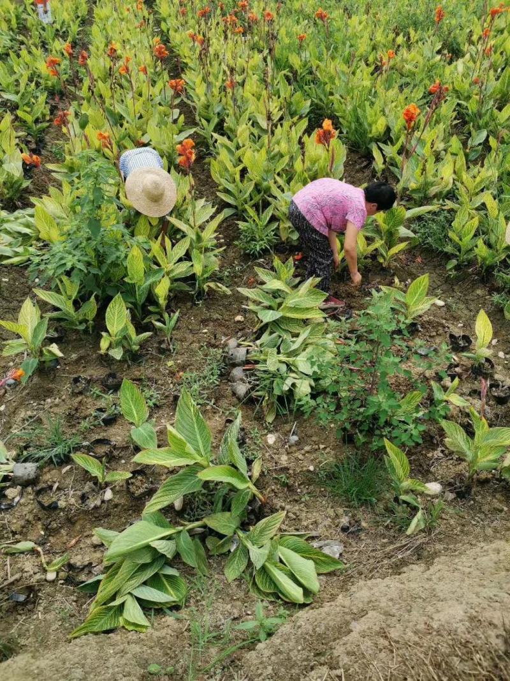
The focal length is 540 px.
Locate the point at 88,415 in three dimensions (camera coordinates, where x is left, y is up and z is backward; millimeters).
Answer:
(953, -430, -3092)

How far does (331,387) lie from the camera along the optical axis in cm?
259

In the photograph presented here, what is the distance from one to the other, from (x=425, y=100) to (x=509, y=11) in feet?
8.70

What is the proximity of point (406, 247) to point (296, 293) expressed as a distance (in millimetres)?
1187

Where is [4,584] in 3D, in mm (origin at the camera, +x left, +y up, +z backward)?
(1073, -1044, -2318)

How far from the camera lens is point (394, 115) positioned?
5.03 metres

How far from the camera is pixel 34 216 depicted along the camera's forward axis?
13.7ft

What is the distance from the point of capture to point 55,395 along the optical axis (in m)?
3.21

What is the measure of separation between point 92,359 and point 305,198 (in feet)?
5.76

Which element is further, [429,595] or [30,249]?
[30,249]

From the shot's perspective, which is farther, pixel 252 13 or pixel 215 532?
pixel 252 13

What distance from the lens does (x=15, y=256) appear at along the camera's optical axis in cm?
402

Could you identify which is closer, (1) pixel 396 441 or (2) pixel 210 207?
(1) pixel 396 441

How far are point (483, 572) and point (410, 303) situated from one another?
67.2 inches

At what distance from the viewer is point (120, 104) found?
220 inches

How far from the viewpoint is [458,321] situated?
11.8 ft

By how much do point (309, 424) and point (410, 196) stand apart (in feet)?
8.23

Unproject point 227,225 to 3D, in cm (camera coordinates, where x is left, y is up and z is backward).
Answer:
(23, 97, -457)

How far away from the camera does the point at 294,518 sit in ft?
8.43

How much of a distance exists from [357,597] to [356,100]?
4625mm

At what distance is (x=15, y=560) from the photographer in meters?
2.45

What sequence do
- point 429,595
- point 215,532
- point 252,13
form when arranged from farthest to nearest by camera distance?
point 252,13
point 215,532
point 429,595

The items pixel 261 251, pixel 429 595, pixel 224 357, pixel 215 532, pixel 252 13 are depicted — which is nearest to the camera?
pixel 429 595
